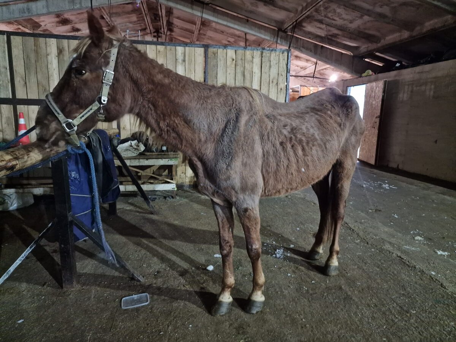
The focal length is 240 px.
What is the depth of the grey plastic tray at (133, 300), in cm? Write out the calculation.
Endpoints: (120, 303), (149, 298)
Physical size ≈ 25.0 cm
Apparent size = √((149 - 120)² + (303 - 298)²) = 29 px
Depth = focal length · physical size / apparent size = 240 · 25.0 / 29 = 206.9 cm
